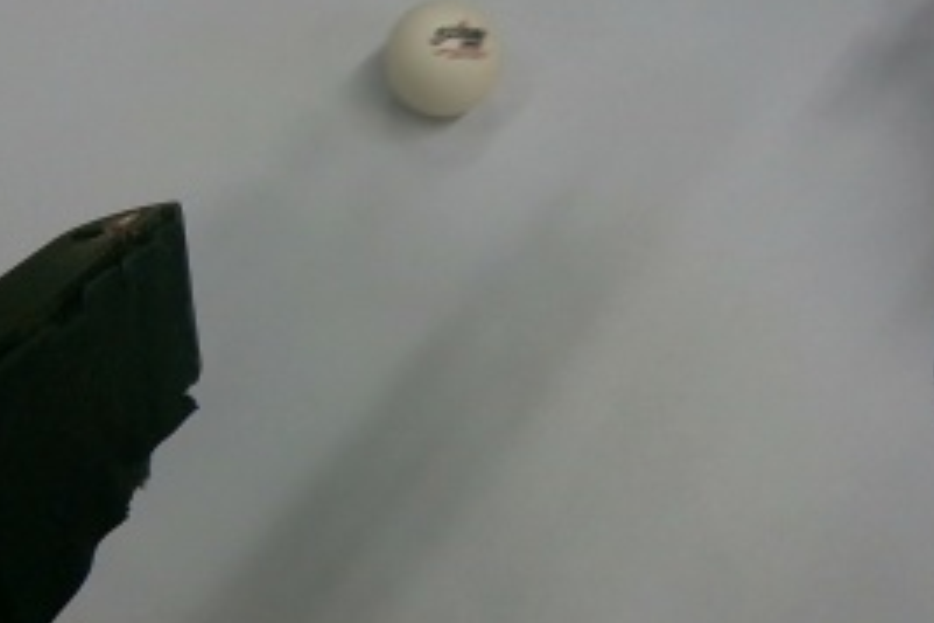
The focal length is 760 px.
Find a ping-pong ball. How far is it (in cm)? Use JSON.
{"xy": [442, 54], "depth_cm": 24.9}
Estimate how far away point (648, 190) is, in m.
0.278
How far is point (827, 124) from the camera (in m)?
0.298
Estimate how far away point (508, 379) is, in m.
0.246
